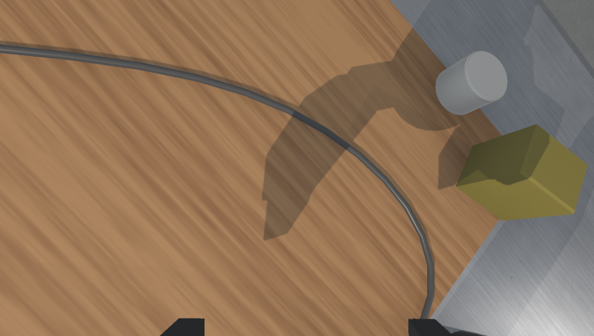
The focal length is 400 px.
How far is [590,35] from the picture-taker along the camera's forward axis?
1.42 meters

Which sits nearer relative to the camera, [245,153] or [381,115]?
[245,153]

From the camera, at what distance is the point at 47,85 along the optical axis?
18.7 centimetres

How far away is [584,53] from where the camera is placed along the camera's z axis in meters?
1.39

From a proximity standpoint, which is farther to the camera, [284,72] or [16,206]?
[284,72]

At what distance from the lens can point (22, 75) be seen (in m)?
0.18

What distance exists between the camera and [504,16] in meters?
0.30

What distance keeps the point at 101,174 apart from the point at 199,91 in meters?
0.06

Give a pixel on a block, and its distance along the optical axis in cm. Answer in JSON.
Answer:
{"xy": [523, 176], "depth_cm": 20.9}

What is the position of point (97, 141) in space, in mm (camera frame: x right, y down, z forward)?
(-94, -12, 190)

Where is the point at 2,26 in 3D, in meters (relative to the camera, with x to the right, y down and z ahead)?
(-0.136, -0.065, 0.186)

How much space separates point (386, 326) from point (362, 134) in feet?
0.36

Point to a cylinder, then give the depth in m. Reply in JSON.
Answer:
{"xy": [471, 83], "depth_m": 0.237}

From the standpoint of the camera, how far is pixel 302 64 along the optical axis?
0.771 feet

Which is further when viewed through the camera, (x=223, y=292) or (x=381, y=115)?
(x=381, y=115)

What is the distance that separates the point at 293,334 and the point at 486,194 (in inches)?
5.51

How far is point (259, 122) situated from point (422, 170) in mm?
106

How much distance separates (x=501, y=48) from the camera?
0.964ft

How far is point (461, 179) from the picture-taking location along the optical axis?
9.89 inches
